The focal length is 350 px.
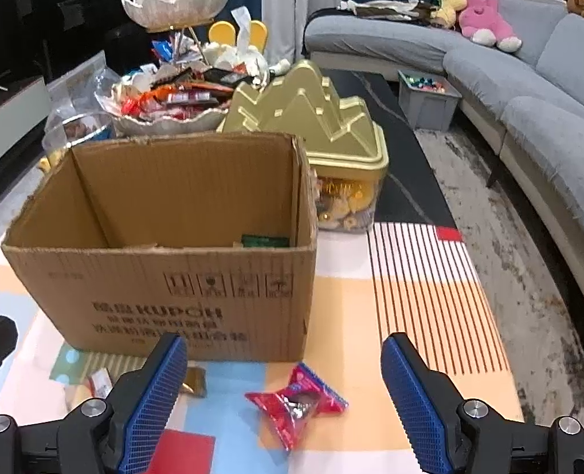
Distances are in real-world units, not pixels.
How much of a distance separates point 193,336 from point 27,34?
184.1 cm

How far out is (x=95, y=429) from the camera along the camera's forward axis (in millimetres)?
67

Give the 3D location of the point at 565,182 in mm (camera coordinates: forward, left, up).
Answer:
(702, -706, 143)

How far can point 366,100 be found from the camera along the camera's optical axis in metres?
0.788

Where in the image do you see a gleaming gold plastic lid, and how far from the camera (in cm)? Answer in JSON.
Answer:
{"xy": [308, 117], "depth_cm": 36.1}

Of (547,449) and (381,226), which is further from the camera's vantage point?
(381,226)

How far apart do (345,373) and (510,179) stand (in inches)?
53.76

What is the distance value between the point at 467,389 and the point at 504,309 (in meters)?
0.674

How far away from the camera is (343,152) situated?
1.225 ft

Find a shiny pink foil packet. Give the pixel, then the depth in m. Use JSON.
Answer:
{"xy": [297, 404], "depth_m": 0.245}

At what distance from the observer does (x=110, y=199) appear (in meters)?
0.342

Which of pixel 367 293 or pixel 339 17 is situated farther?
pixel 339 17

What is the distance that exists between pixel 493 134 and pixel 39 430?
1.472 meters

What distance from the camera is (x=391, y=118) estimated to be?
2.339 feet

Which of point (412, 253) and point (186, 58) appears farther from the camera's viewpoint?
point (186, 58)

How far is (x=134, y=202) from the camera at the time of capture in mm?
347

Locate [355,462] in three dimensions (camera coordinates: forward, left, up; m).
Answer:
(0.238, -0.051, -0.180)

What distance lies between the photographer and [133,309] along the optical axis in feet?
0.786

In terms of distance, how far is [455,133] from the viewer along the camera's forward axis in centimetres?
158.9
